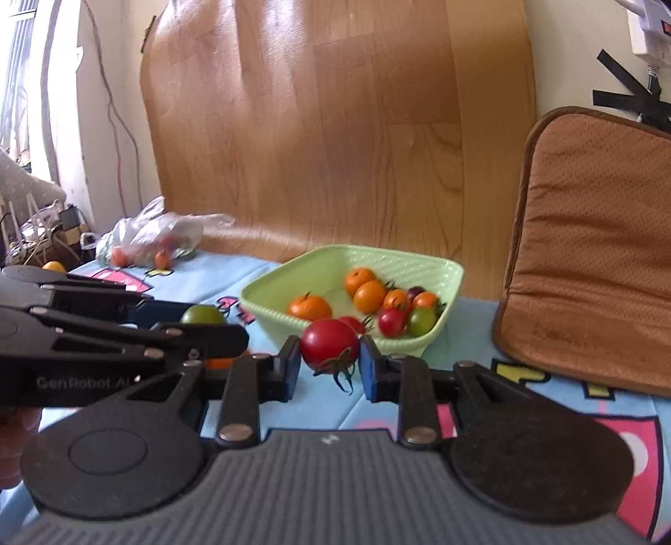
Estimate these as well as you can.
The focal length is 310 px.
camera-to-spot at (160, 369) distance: 9.2 cm
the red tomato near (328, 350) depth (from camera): 13.6 cm
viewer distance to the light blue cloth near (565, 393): 17.7 cm
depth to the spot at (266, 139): 45.2 cm
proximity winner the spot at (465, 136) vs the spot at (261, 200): the spot at (465, 136)
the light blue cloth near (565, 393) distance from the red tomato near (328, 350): 19.8 cm
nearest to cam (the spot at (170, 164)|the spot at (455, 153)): the spot at (455, 153)
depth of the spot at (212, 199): 59.2 cm
